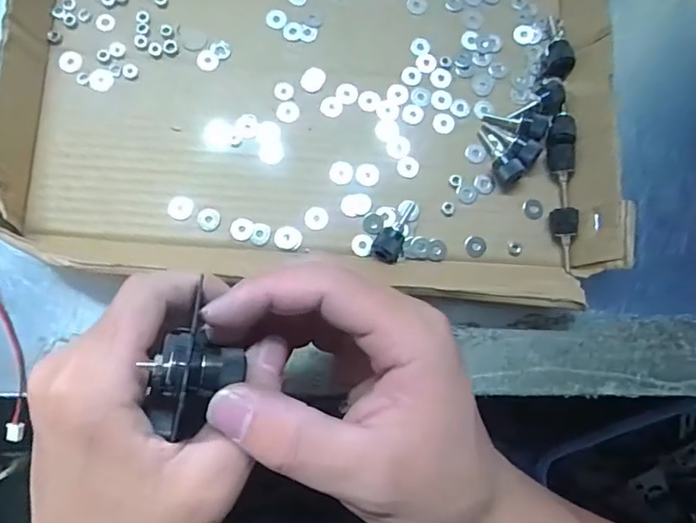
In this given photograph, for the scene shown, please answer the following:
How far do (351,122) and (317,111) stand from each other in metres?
0.020

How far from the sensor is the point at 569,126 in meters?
0.302

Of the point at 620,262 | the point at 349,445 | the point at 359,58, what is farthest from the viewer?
the point at 359,58

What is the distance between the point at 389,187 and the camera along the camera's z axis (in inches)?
11.82

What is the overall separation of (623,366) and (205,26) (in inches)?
12.14

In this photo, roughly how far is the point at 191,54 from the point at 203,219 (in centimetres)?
9.7

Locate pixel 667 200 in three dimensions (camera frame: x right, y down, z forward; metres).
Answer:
(0.193, -0.036, 0.320)

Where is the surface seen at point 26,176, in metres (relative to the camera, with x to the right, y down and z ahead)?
(-0.171, -0.045, 0.282)

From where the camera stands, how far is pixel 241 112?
300 millimetres

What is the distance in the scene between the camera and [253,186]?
0.966 feet

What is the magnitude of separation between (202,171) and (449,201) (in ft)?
0.456

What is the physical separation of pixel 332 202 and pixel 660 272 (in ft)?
0.645

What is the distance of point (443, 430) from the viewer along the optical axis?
0.185m

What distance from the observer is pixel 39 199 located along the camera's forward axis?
285mm

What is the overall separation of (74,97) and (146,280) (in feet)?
0.508

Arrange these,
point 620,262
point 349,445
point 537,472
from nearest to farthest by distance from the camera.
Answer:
1. point 349,445
2. point 620,262
3. point 537,472

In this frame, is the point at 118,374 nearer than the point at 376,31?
Yes

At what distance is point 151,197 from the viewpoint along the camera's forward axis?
290 millimetres

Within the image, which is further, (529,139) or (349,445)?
(529,139)

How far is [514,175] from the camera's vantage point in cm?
29.2

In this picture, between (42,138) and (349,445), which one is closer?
(349,445)

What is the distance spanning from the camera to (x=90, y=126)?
29.3 cm

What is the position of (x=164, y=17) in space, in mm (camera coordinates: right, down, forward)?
(-106, -140, 305)
